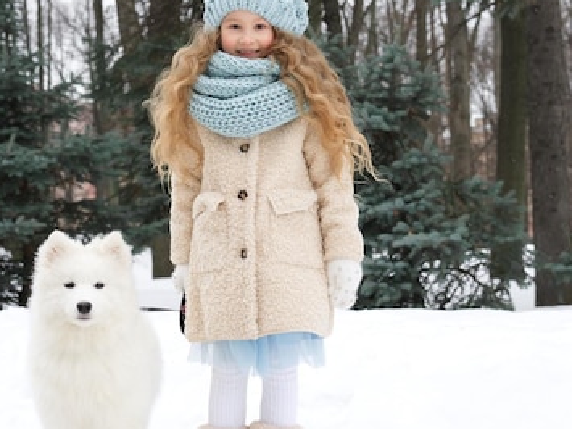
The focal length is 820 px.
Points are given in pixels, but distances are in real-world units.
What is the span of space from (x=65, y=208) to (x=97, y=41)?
3.35 meters

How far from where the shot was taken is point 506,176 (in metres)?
11.3

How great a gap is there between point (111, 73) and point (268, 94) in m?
8.58

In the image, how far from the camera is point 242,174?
3.54m

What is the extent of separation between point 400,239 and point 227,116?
14.6 feet

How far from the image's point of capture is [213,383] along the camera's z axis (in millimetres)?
3723

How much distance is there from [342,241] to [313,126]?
1.75 ft

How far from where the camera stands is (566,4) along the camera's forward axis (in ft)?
80.6

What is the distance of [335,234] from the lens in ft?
11.7

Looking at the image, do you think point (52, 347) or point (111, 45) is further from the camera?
point (111, 45)

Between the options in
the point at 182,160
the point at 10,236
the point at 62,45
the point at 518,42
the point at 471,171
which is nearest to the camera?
the point at 182,160

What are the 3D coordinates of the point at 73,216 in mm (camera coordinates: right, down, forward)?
(-2528, 27, 9644)

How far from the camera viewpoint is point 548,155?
913 cm

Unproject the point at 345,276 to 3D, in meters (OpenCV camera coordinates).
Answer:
(0.25, 0.26, 3.52)

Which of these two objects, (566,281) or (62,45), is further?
(62,45)

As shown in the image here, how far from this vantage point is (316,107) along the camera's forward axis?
3.61 metres

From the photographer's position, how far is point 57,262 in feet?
10.9

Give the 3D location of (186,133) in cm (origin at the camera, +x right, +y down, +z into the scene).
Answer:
(-46, -37, 374)

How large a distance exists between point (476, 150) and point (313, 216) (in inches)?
1021

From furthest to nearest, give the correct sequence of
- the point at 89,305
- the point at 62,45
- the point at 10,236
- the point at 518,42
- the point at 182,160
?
1. the point at 62,45
2. the point at 518,42
3. the point at 10,236
4. the point at 182,160
5. the point at 89,305

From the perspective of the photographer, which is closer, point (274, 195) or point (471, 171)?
point (274, 195)

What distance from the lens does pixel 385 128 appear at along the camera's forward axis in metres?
8.00

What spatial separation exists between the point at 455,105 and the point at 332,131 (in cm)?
1344
